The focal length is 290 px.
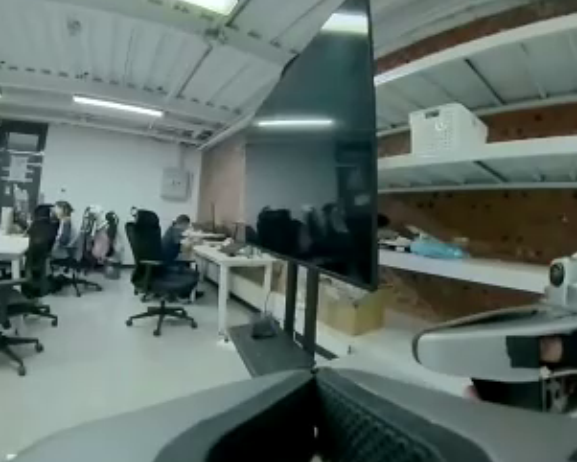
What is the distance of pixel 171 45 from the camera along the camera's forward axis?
106.27 inches

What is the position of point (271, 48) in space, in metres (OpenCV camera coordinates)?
(-0.194, -1.830, 2.645)

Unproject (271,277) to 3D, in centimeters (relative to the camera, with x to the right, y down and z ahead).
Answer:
(-18.8, 49.3, 308.2)

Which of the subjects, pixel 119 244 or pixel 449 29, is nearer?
pixel 449 29

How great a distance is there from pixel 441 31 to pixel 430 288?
5.781ft

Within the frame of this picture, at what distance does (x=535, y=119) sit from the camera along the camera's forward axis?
3.776 feet

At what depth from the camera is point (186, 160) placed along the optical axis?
5.699 meters

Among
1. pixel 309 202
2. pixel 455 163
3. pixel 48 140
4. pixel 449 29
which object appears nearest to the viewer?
pixel 309 202

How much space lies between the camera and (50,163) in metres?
4.266

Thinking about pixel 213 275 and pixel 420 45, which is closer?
pixel 420 45

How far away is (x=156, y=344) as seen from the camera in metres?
2.339

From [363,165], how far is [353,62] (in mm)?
252

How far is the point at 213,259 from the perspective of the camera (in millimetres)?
2877

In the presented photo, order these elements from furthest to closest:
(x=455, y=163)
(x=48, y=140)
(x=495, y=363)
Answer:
(x=48, y=140)
(x=455, y=163)
(x=495, y=363)

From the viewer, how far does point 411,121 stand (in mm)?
1190

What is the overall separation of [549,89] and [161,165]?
5.823 m

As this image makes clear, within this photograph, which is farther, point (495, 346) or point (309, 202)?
point (309, 202)

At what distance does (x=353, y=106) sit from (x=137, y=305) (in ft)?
11.585

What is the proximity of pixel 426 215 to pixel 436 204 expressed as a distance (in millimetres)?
97

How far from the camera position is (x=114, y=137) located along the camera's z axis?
4837mm

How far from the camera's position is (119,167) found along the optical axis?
4.974m

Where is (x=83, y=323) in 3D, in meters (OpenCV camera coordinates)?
(-2.064, 0.911, 2.535)

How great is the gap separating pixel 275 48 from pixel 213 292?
133.36 inches
